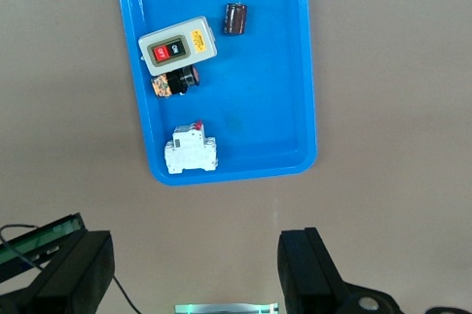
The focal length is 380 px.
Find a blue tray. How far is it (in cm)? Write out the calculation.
Pixel: (252, 98)
Edges: (133, 79), (311, 59)
Apparent span = √((311 - 133)² + (79 - 59)²) = 179 px
Actual span ≈ 26.2 cm
Depth = focal length · actual span / apparent span = 380 · 26.2 / 179 = 55.6 cm
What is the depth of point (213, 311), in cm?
70.3
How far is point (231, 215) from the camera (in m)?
0.649
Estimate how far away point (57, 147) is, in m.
0.621
